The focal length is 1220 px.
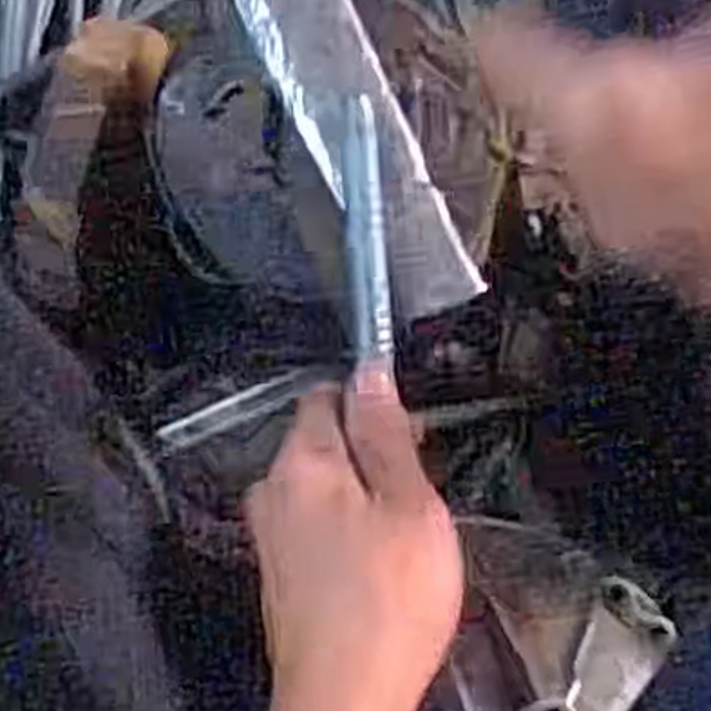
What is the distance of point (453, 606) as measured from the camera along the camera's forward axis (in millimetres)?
422

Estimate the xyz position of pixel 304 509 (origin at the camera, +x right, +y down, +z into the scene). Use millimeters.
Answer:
(-18, 52, 427)

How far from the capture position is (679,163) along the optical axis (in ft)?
0.87

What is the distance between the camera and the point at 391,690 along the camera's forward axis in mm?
404

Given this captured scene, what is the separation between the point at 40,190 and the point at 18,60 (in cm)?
14.1

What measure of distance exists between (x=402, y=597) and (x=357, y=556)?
2.0cm

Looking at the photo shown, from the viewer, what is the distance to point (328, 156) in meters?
0.51

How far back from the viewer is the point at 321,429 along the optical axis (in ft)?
1.48

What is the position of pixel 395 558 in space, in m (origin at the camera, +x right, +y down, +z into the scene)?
(0.012, 0.066, 0.418)

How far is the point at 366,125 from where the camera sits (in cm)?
49.7

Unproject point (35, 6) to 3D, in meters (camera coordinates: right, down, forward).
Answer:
(-0.220, -0.239, 0.805)

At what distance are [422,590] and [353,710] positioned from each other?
4.5 centimetres

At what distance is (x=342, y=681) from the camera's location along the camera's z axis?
0.40 m

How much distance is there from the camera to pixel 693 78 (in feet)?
0.85

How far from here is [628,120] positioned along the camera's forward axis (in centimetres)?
26.4
